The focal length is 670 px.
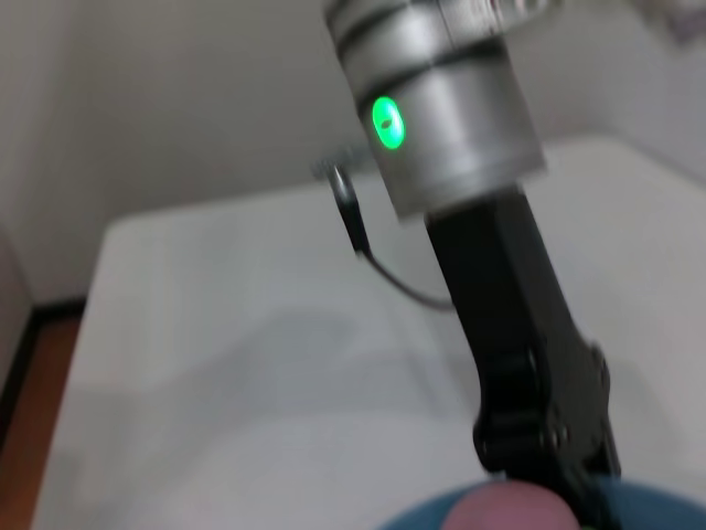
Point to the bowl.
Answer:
(651,511)

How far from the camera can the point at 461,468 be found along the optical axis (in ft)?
1.339
